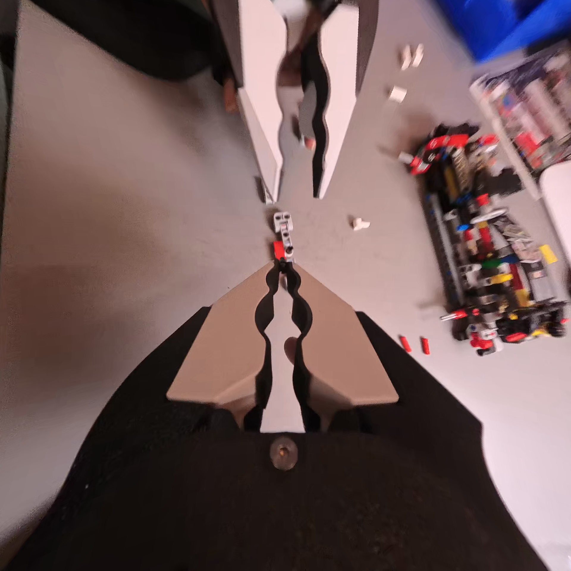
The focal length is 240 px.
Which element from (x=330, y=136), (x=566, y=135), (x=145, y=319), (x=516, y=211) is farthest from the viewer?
(x=566, y=135)

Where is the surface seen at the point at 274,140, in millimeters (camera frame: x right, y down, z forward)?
(-7, -89, 147)

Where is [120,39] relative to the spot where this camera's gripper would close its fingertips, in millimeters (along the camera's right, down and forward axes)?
(-136, -188, 45)

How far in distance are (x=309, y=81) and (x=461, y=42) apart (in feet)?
0.945

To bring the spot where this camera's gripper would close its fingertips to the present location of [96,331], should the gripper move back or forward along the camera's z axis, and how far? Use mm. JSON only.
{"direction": "forward", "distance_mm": 28}

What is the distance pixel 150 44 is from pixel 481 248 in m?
0.362

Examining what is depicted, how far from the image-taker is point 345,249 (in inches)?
9.10

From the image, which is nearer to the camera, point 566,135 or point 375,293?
point 375,293

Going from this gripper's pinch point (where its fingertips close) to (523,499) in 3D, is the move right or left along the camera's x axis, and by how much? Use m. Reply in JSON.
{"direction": "right", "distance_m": 0.235}

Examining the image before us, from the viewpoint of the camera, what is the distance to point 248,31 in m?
0.124

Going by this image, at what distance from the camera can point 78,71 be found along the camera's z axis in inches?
7.91

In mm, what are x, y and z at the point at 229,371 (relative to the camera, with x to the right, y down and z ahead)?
(-17, 25, 71)

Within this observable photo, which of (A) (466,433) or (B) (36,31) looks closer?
(A) (466,433)

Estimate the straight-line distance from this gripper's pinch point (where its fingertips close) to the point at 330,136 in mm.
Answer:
88

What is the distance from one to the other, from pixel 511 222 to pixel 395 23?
269 mm

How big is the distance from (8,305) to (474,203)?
1.291ft

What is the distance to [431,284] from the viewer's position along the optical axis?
0.806 ft

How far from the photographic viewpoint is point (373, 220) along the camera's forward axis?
242 millimetres

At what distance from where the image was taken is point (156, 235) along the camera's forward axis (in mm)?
198

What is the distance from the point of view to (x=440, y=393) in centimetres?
6.5

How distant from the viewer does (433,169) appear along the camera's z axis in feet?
0.804

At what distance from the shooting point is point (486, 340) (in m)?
0.223

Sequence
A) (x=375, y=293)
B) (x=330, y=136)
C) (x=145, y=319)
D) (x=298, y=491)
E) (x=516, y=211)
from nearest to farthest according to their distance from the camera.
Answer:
(x=298, y=491), (x=330, y=136), (x=145, y=319), (x=375, y=293), (x=516, y=211)

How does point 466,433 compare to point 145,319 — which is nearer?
point 466,433

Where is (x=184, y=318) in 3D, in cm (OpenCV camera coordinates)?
(-8.2, 2.6, 19.4)

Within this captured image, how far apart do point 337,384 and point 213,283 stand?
157 mm

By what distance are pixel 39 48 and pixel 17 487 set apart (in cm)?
33.2
